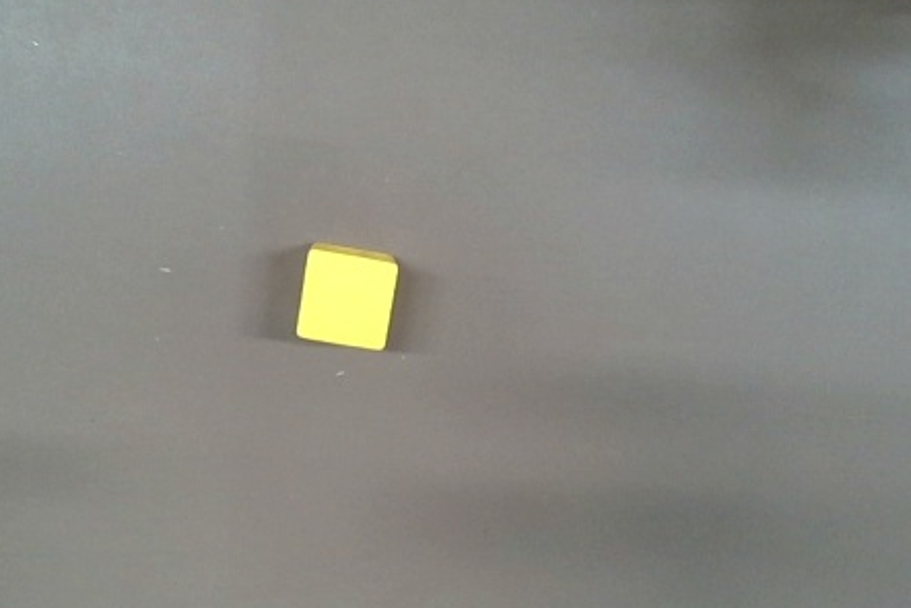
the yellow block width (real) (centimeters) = 4.8
